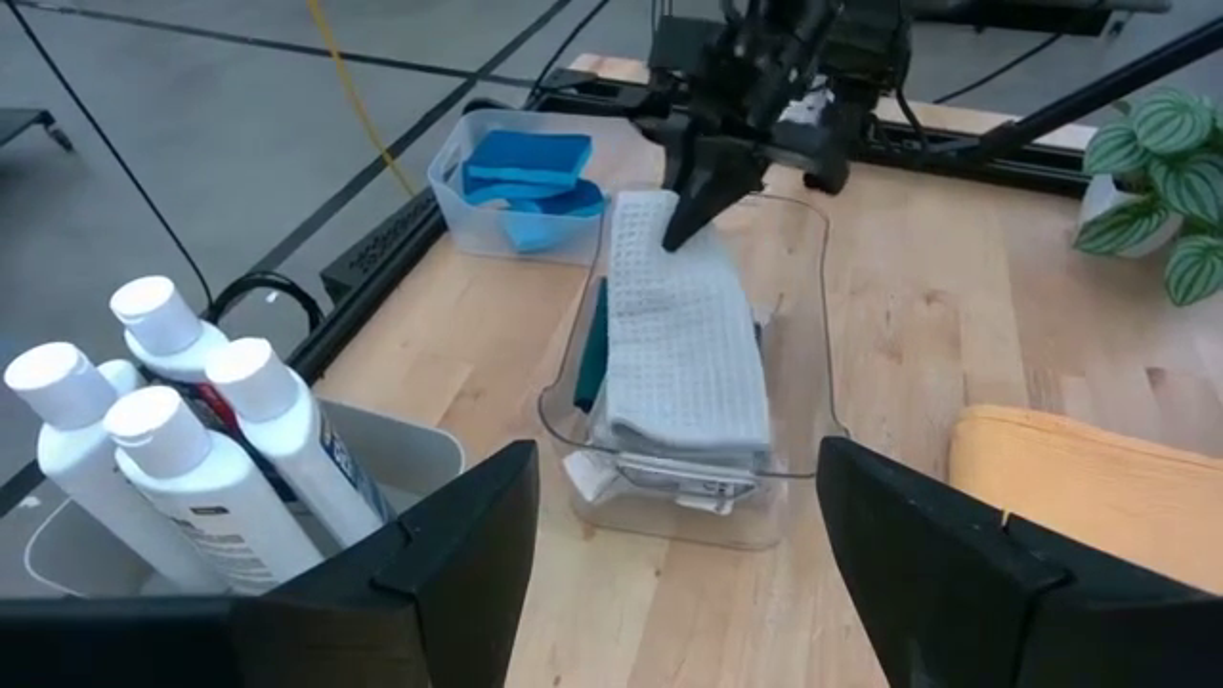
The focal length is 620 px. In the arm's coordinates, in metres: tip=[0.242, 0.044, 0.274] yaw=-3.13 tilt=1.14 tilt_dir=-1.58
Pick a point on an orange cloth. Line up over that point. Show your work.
Orange cloth: at (1118, 490)
Going straight down, the gripper lands: below the image
Error right in the image ≈ 0.318 m
Error up in the image ≈ 0.152 m
Image right, in the arm's axes = (cos(yaw), sin(yaw)) = (cos(-3.13), sin(-3.13)) = (-1.000, -0.012)
Image up, in the arm's axes = (-sin(yaw), cos(yaw)) = (0.012, -1.000)
Move = error right × image right + error up × image up = 0.318 × (-1.000, -0.012) + 0.152 × (0.012, -1.000) = (-0.316, -0.156) m
Target = tip + move = (0.242, 0.044) + (-0.316, -0.156) = (-0.074, -0.112) m
Length of the move = √((-0.316)² + (-0.156)²) = 0.352 m
Already lined up (within 0.02 m)? 0.352 ≥ 0.02, so no
